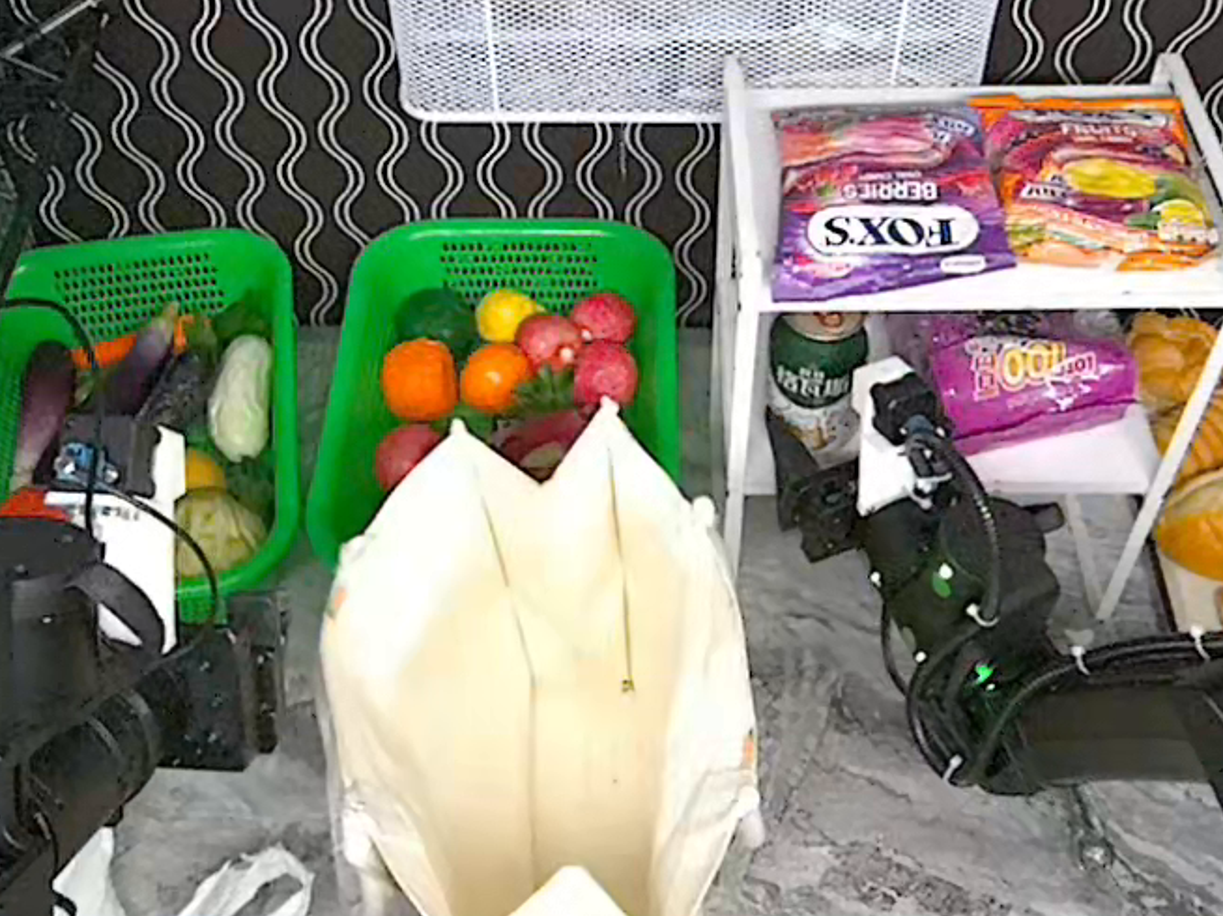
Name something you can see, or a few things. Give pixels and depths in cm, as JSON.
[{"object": "purple Fox's candy bag", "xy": [859, 197], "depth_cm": 79.5}, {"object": "cream canvas tote bag", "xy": [535, 705], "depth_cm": 98.9}, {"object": "orange fruit", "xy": [421, 380], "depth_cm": 112.8}, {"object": "white wire basket", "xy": [490, 0], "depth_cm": 86.6}, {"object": "red apple", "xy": [603, 369], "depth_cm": 114.0}, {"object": "purple eggplant", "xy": [53, 378], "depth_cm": 116.3}]
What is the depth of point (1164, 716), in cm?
58.2
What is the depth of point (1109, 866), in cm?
92.3
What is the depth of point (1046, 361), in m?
0.897
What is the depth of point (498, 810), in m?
0.921
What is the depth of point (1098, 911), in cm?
90.7
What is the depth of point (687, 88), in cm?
92.1
